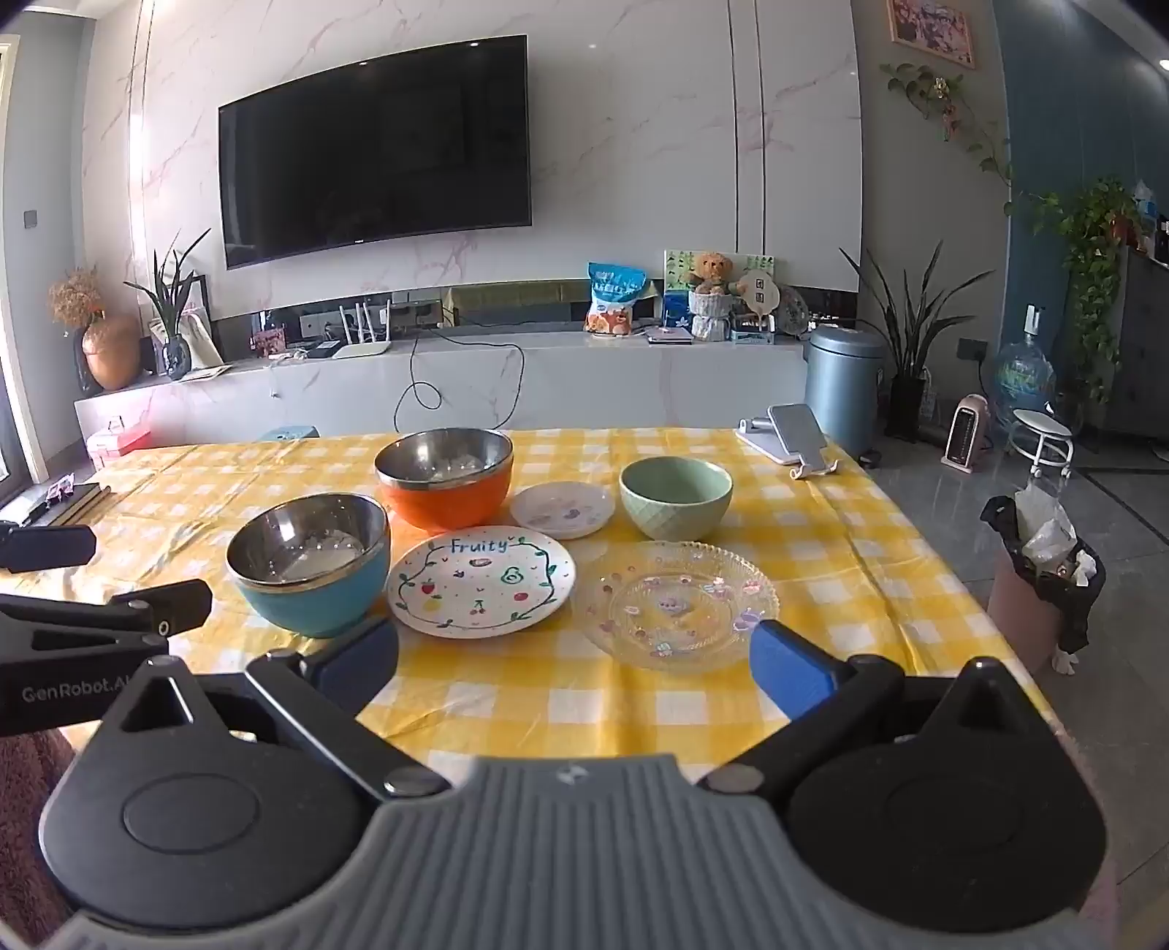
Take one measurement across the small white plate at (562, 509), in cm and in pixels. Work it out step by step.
True size ≈ 9.6 cm
Edge pixels: (511, 510), (614, 510)
Size in pixels = 614 − 511 = 103 px
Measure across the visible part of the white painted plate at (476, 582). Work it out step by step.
True size ≈ 14.5 cm
Edge pixels: (389, 599), (574, 565)
Size in pixels = √((574 − 389)² + (599 − 565)²) = 188 px
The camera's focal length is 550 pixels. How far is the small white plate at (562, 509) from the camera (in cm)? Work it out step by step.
Distance from the camera = focal length × true size / size in pixels = 550 × 9.6 / 103 = 51.3 cm
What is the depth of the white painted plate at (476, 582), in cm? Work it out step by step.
Distance from the camera = focal length × true size / size in pixels = 550 × 14.5 / 188 = 42.4 cm
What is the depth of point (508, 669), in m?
0.343
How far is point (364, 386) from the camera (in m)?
1.722
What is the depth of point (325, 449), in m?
0.696
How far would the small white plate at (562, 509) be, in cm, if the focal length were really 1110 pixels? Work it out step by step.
Distance from the camera = focal length × true size / size in pixels = 1110 × 9.6 / 103 = 103.5 cm
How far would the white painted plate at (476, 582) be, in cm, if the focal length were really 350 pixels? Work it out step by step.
Distance from the camera = focal length × true size / size in pixels = 350 × 14.5 / 188 = 27.0 cm
